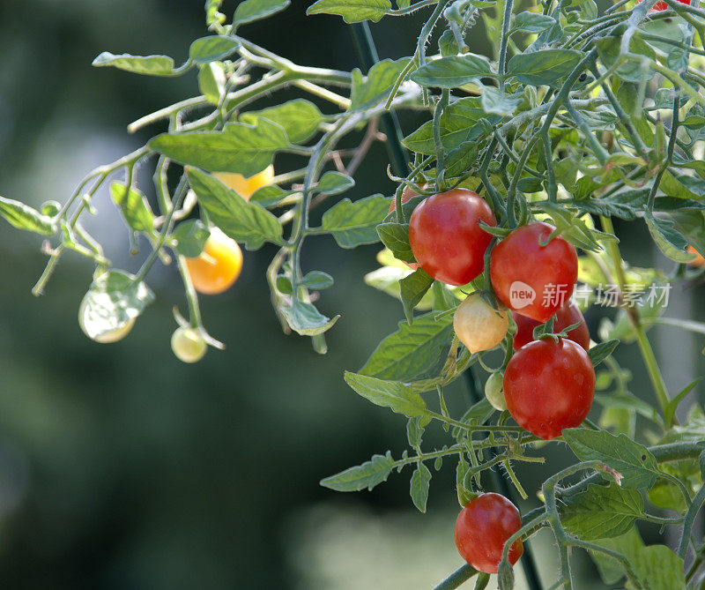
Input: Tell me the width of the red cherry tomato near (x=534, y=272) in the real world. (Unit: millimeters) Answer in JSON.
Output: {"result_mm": 29}
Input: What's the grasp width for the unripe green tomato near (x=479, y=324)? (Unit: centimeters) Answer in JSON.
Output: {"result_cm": 1.6}
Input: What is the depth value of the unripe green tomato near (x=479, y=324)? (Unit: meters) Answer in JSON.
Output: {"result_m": 0.361}
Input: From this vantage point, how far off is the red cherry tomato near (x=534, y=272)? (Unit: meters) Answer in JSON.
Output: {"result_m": 0.350}
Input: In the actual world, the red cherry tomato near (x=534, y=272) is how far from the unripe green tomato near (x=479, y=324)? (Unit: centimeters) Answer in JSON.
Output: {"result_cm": 2.4}
